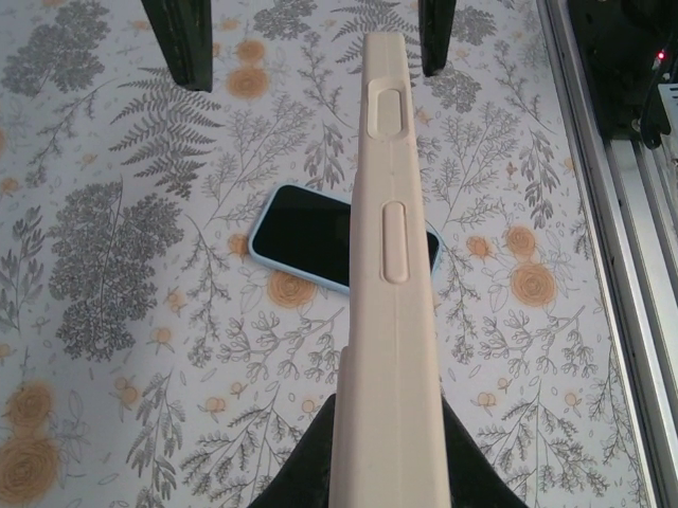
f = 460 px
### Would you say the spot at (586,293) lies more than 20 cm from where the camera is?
yes

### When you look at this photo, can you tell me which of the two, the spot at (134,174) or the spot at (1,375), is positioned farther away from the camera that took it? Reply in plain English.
That would be the spot at (134,174).

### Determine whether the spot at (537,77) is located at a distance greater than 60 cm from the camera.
no

